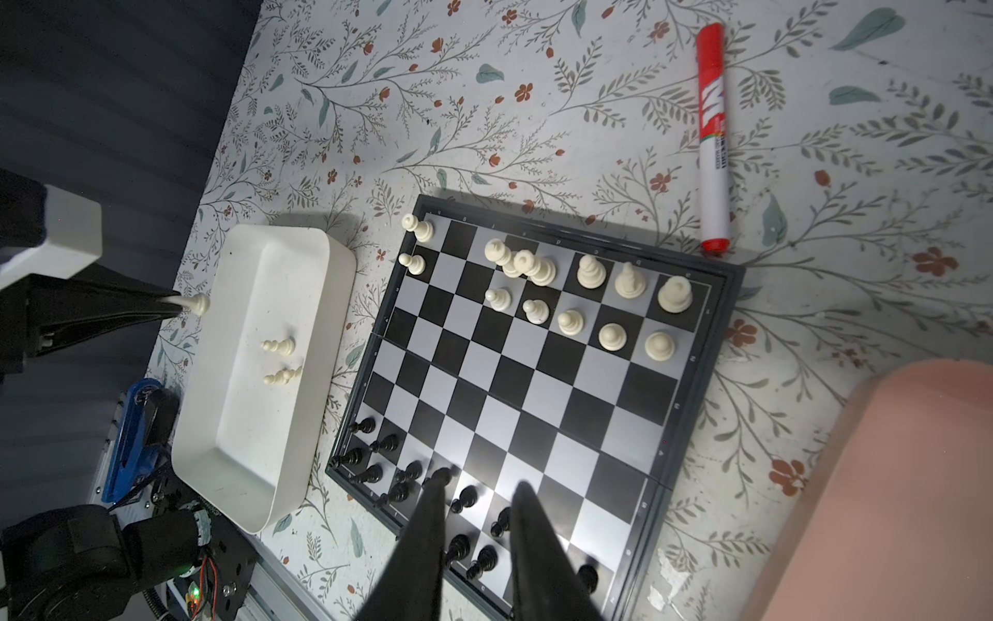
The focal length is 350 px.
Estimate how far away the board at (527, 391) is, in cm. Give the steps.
Real span: about 24.7 cm
Edge pixels: (462, 591), (581, 231)
Span in the image = sqrt((581 - 462)^2 + (591 - 231)^2) = 379 px
Distance from the camera = focal length * real span / span in the image = 350 * 24.7 / 379 = 22.8 cm
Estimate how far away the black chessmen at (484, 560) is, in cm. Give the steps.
Real span: about 2.3 cm
Edge pixels: (472, 579), (494, 548)
Span in the image = sqrt((494 - 472)^2 + (579 - 548)^2) = 38 px
Distance from the camera = focal length * real span / span in the image = 350 * 2.3 / 38 = 21.2 cm
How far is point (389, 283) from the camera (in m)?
0.313
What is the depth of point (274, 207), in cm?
44.7
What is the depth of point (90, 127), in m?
0.455
